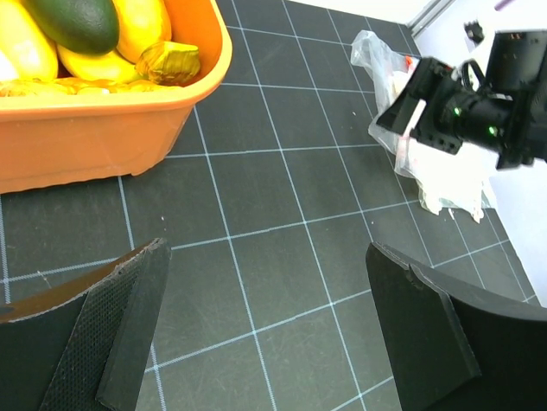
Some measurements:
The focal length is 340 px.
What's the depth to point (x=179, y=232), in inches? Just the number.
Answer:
14.5
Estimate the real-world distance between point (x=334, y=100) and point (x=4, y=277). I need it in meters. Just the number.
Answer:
0.491
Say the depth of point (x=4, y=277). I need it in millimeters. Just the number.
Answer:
287
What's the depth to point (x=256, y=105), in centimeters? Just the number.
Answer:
48.3
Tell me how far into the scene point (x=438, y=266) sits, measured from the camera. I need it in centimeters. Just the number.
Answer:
52.9
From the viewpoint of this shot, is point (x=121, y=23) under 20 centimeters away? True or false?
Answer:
False
